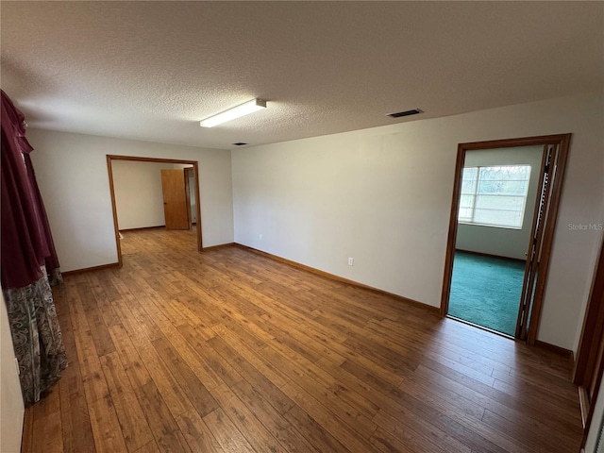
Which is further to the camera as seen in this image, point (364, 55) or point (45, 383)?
point (45, 383)

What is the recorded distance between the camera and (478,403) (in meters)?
1.74

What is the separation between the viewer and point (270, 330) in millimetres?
2582

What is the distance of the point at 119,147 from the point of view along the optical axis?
4.22 metres

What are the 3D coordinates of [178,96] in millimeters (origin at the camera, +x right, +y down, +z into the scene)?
(-1090, -1148, 2115)

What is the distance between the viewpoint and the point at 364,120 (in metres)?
2.87

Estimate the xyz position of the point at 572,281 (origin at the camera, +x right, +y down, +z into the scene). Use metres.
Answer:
(2.43, 0.50, 2.14)

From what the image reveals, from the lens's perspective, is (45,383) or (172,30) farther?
(45,383)

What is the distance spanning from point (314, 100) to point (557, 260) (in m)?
2.66

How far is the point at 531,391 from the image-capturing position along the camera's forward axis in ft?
6.04

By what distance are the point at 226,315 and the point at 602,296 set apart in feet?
11.0

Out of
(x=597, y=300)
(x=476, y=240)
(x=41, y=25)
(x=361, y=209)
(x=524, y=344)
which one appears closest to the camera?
(x=41, y=25)

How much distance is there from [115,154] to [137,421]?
14.0 feet

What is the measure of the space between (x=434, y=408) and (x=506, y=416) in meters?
0.46

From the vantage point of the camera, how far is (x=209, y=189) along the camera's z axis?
18.1 ft

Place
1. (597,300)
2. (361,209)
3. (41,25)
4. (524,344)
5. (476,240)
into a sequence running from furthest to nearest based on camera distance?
(476,240)
(361,209)
(524,344)
(597,300)
(41,25)

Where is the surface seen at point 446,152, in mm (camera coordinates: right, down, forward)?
(1638, -838, 2703)

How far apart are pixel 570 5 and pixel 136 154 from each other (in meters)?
5.42

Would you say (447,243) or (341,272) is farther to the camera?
(341,272)

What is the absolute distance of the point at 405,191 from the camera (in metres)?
3.05

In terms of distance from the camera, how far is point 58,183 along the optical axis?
3777mm

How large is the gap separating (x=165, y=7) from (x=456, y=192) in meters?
2.90

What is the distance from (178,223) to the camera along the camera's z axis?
25.5 feet
